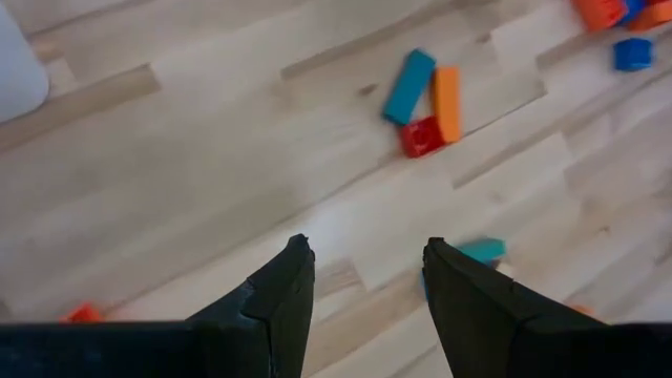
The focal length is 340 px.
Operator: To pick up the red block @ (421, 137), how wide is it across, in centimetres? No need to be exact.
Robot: Just about 4 cm.
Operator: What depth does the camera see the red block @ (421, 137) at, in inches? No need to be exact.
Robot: It's about 12 in away.
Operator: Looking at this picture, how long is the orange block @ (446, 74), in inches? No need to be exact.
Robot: Around 3 in, longest side.
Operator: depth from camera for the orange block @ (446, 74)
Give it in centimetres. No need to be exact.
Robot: That's 33 cm.
